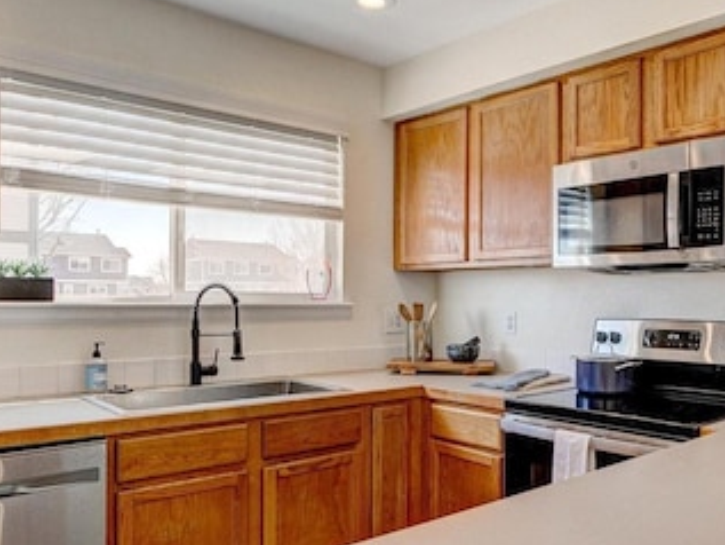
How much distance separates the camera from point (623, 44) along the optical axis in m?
2.53

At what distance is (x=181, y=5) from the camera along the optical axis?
313 cm

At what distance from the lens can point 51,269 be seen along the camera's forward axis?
2869mm

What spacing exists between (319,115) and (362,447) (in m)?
1.60

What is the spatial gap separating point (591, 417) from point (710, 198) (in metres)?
0.84

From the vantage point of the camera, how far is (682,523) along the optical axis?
102 centimetres

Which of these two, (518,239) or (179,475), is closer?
(179,475)

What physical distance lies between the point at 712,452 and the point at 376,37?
2451 mm

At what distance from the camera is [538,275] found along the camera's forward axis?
10.7ft

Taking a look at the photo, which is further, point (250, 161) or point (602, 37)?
point (250, 161)

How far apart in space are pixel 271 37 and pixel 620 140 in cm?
166

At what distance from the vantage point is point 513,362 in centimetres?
334

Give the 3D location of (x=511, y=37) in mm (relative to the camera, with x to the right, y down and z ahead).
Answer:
(646, -990, 3005)

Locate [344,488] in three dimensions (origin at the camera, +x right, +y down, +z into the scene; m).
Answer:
(-0.06, 0.84, 2.74)

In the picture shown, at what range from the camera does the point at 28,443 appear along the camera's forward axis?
2.15 meters

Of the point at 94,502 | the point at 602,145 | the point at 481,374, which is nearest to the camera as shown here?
the point at 94,502

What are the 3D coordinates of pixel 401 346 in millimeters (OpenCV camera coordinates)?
(222, 398, 3724)

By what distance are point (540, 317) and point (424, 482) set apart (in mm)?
944

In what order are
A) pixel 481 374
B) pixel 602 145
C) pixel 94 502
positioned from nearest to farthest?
pixel 94 502 < pixel 602 145 < pixel 481 374

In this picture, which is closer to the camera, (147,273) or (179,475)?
(179,475)

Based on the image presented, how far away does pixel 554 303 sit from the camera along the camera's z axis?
3.16 meters

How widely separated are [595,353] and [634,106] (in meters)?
1.03

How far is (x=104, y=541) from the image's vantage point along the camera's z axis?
2.23m
